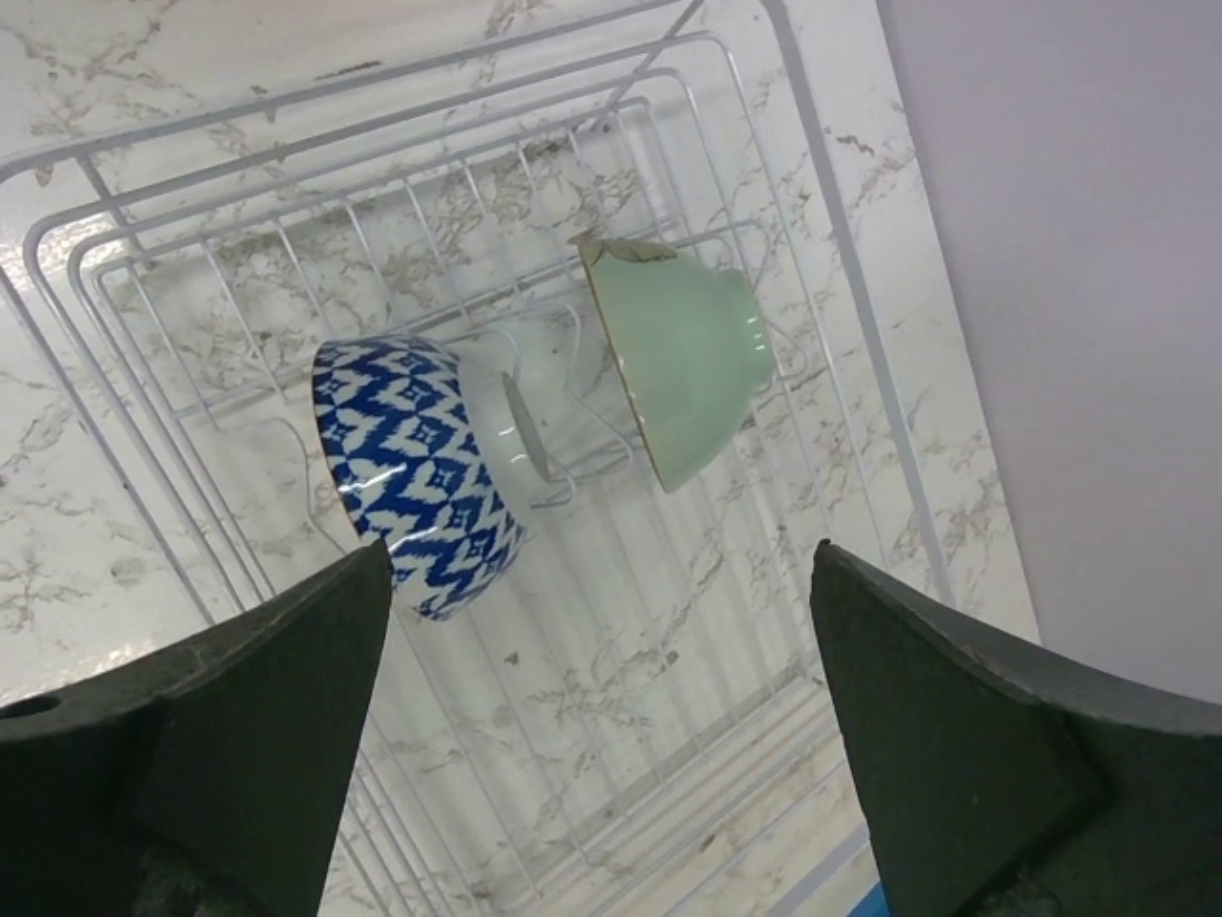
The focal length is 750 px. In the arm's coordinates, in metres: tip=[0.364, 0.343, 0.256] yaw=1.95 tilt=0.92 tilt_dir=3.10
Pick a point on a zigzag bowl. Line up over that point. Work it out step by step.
Zigzag bowl: pixel (422, 480)
Spot straight below the gripper: (441, 509)
Error right in the picture ≈ -0.006 m
Error up in the picture ≈ 0.010 m
Picture right, in the arm's axes = (cos(yaw), sin(yaw)) = (cos(1.95), sin(1.95)) = (-0.370, 0.929)
Picture up, in the arm's axes = (-sin(yaw), cos(yaw)) = (-0.929, -0.370)
Move = error right · picture right + error up · picture up = -0.006 · (-0.370, 0.929) + 0.010 · (-0.929, -0.370) = (-0.007, -0.009) m
Goal = tip + move = (0.364, 0.343) + (-0.007, -0.009) = (0.357, 0.334) m
Length of the move = √((-0.007)² + (-0.009)²) = 0.011 m
Lined up before the move (within 0.02 m)? 0.011 < 0.02, so yes
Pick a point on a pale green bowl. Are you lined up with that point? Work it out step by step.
Pale green bowl: pixel (688, 365)
Spot straight below the gripper: (441, 509)
Error right in the picture ≈ 0.103 m
Error up in the picture ≈ 0.050 m
Picture right, in the arm's axes = (cos(yaw), sin(yaw)) = (cos(1.95), sin(1.95)) = (-0.370, 0.929)
Picture up, in the arm's axes = (-sin(yaw), cos(yaw)) = (-0.929, -0.370)
Move = error right · picture right + error up · picture up = 0.103 · (-0.370, 0.929) + 0.050 · (-0.929, -0.370) = (-0.085, 0.077) m
Goal = tip + move = (0.364, 0.343) + (-0.085, 0.077) = (0.279, 0.420) m
Length of the move = √((-0.085)² + 0.077²) = 0.115 m
Lined up (within 0.02 m)? 0.115 ≥ 0.02, so no
